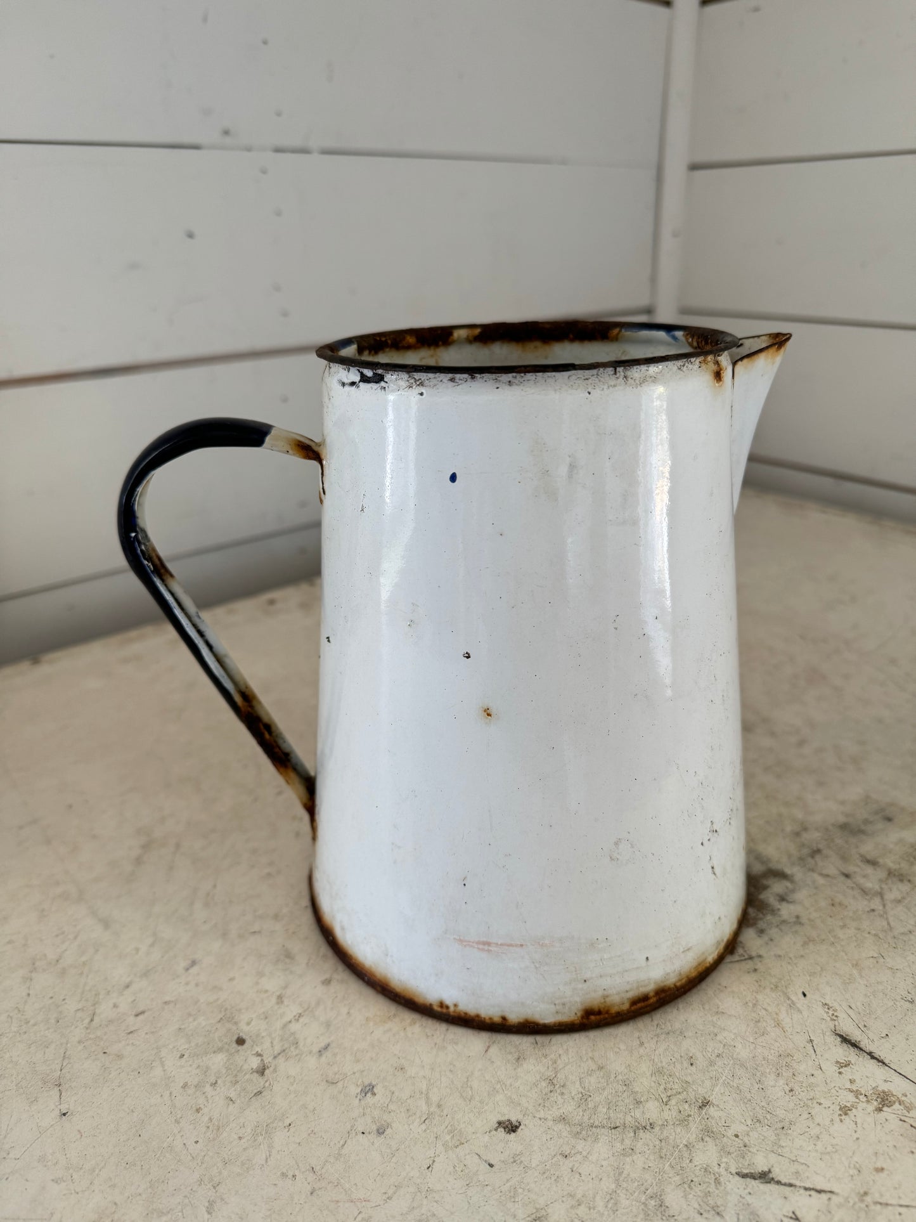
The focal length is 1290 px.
(1) Please identify which of the white enamel pitcher at (x=516, y=659) and the point at (x=531, y=344) is nearest the camera. Use a full sentence.
Solution: Out of the white enamel pitcher at (x=516, y=659) and the point at (x=531, y=344), closest to the camera is the white enamel pitcher at (x=516, y=659).
(2) What depth does the camera see the pitcher handle at (x=183, y=604) at? Use a full sentence.
Solution: The camera is separated from the pitcher handle at (x=183, y=604) by 42 centimeters.
(3) Depth reading at the pitcher base at (x=525, y=1024)? Use a full sentence.
Solution: The pitcher base at (x=525, y=1024) sits 40 centimeters from the camera.
(4) distance camera the point at (x=434, y=860)
Use a full sentence.
Solution: The distance between the camera and the point at (x=434, y=860) comes out to 39 centimeters.
(5) Find the depth of the point at (x=460, y=544). Use a full sentence.
Solution: The range from the camera to the point at (x=460, y=544) is 36 centimeters.
(6) Camera-to-point at (x=680, y=857) range? Use a full sentence.
Solution: The point at (x=680, y=857) sits 40 centimeters from the camera.
(7) distance the pitcher handle at (x=183, y=604) and the white enamel pitcher at (x=516, y=659)
Use a full sentence.
Solution: The pitcher handle at (x=183, y=604) and the white enamel pitcher at (x=516, y=659) sit about 12 centimeters from each other.
